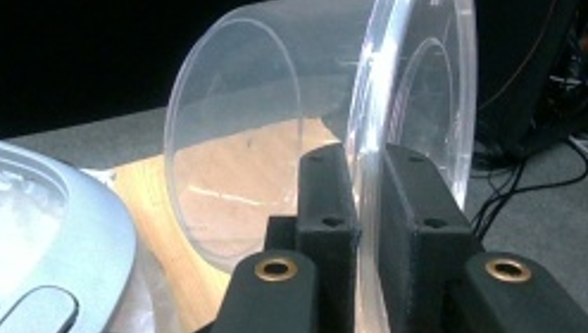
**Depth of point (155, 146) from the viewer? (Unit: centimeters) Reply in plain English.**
The camera is 150 cm from point (155, 146).

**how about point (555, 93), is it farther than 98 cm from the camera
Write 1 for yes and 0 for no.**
1

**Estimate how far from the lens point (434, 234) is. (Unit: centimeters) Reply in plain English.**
That's 7 cm.

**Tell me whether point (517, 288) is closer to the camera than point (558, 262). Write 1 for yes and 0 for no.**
1

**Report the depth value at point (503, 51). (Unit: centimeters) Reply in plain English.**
Its depth is about 144 cm.

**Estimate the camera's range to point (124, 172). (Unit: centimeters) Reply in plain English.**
Roughly 64 cm.

